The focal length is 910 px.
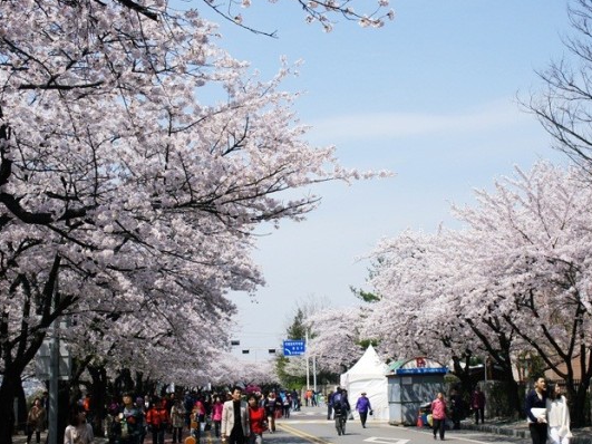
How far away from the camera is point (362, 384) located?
181 ft

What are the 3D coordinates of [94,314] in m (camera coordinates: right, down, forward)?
(-5.78, 2.64, 26.01)

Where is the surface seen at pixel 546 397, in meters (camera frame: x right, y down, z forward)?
(4.99, 3.50, 17.82)

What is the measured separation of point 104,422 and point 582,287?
27229 millimetres

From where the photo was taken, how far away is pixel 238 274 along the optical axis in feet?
83.2

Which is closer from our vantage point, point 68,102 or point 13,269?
point 68,102

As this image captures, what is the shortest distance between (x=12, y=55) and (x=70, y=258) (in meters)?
5.76

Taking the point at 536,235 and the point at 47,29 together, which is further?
the point at 536,235

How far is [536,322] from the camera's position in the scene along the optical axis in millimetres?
30860

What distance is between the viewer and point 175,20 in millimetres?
9977

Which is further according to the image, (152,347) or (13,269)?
(152,347)

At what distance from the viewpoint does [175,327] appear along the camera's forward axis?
2713cm

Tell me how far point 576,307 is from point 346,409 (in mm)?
10188

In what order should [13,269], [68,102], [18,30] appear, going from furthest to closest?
[13,269] → [68,102] → [18,30]

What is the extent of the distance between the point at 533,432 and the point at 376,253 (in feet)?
93.6

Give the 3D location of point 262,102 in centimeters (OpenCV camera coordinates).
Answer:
(-65, -232, 1763)

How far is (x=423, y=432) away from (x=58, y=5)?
2897 centimetres

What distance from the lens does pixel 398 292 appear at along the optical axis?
40.3 m

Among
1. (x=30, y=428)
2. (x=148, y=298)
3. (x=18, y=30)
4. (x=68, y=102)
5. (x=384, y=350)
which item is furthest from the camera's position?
(x=384, y=350)

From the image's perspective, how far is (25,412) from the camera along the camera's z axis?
41.1 m

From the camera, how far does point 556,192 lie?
1074 inches

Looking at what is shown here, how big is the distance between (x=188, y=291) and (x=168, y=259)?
2.85m

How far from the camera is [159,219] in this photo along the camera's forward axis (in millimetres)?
14275
